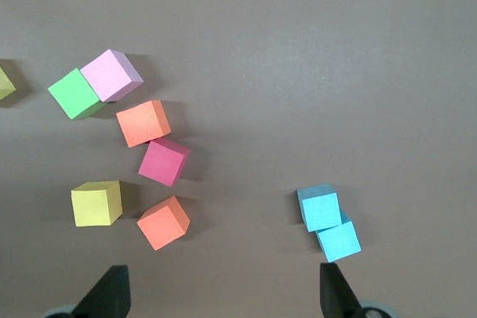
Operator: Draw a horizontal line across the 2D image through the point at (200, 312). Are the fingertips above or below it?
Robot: Above
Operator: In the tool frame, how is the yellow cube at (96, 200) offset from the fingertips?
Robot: Left: 23.6 centimetres; down: 6.9 centimetres; forward: 37.2 centimetres
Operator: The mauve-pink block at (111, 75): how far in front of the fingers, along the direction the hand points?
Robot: 36.1 centimetres
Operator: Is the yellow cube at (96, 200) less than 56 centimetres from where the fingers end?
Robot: Yes
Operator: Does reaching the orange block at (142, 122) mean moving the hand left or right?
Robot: Left
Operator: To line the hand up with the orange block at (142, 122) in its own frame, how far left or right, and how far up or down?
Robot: Left: 15.2 centimetres; up: 6.1 centimetres
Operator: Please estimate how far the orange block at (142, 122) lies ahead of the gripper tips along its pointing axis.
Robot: 36.6 centimetres
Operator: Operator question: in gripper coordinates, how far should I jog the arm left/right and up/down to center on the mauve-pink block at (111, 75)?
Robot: Left: 19.7 centimetres; up: 13.6 centimetres
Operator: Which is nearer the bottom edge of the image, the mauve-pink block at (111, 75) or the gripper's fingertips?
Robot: The gripper's fingertips
